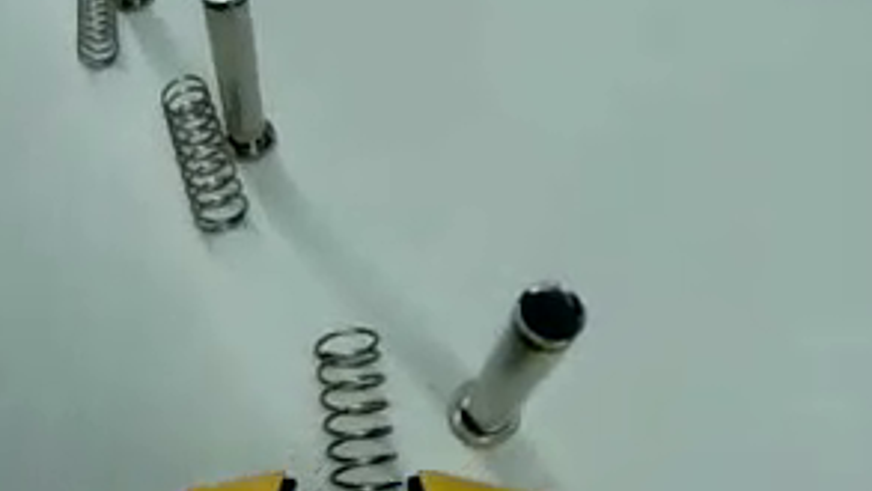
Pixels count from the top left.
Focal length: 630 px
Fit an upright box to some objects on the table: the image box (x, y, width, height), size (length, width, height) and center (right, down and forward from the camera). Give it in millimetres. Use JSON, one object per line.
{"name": "metal pin", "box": [449, 283, 137, 163], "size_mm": [14, 10, 57], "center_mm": [13, 27, 120]}

